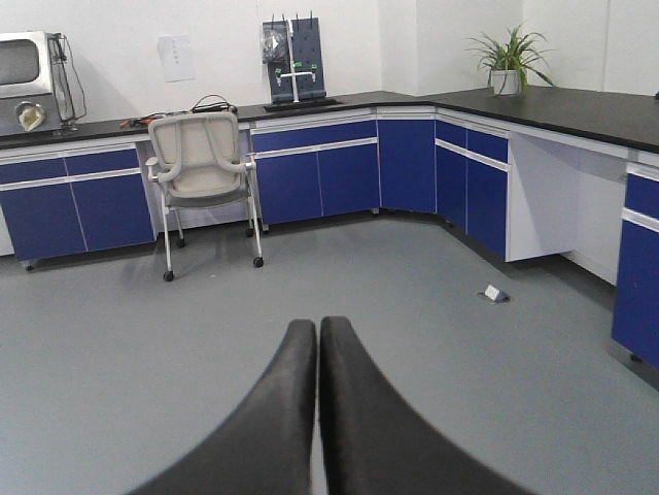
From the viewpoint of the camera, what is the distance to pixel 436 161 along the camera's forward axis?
9.675 ft

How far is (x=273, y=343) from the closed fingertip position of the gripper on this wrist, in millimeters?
1928

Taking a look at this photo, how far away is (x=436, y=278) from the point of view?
238.6cm

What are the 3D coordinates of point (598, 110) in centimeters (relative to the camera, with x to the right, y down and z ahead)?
(107.3, -43.2, 194.7)

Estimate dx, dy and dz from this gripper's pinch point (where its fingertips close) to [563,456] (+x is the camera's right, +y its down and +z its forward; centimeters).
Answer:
(65.0, 58.1, 122.6)

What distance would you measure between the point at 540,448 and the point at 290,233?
204.4 cm

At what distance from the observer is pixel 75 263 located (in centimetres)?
305.6

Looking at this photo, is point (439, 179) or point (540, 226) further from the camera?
point (439, 179)

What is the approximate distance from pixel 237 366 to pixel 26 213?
1750 mm

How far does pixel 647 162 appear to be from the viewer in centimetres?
142.9

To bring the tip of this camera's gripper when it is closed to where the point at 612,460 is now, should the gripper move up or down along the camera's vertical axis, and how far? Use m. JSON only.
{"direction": "down", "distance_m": 0.580}

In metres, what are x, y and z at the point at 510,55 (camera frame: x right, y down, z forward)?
(1.024, -0.897, 2.708)

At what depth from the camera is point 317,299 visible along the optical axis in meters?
2.308

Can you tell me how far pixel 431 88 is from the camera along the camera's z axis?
122.75 inches

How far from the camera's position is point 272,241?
10.119 feet

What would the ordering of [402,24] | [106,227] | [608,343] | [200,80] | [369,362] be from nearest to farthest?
1. [369,362]
2. [608,343]
3. [106,227]
4. [402,24]
5. [200,80]

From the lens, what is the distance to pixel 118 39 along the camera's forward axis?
3.298m

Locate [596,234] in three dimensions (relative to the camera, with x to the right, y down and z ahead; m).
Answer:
(1.219, 0.044, 2.228)

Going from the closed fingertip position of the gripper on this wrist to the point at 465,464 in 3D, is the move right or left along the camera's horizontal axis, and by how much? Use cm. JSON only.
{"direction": "right", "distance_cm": 1.8}

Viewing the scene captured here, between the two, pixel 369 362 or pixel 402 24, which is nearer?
pixel 369 362

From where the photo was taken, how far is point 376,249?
2808mm

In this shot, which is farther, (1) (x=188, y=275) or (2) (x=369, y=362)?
(1) (x=188, y=275)

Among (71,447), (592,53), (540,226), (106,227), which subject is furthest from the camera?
(106,227)

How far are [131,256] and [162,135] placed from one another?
0.956m

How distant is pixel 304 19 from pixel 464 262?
200.9cm

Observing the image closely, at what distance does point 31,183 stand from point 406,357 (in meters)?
2.236

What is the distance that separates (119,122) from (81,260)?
89.9 cm
